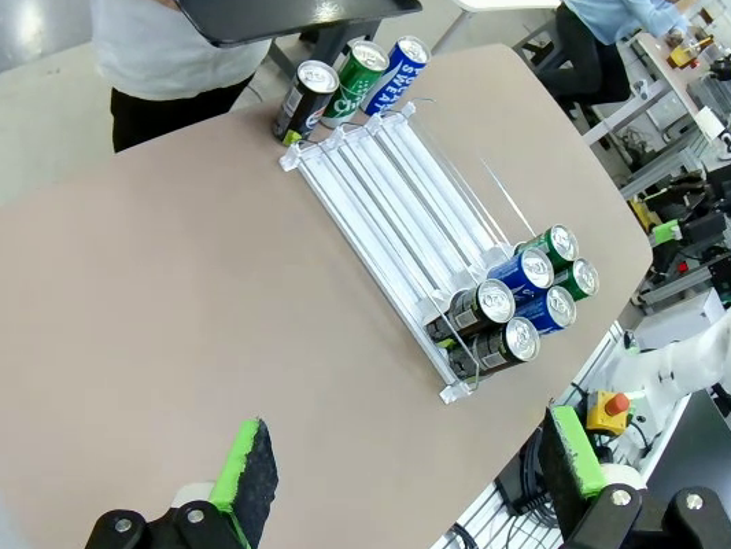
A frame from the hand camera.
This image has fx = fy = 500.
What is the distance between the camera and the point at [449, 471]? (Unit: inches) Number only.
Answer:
22.6
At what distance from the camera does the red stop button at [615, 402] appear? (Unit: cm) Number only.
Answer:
83.3
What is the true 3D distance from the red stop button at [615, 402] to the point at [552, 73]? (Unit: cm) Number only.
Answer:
208.9
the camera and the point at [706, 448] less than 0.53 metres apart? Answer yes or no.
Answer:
no
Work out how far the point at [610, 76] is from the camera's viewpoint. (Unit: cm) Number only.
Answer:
229.4
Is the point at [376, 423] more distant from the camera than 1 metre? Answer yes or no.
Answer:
no
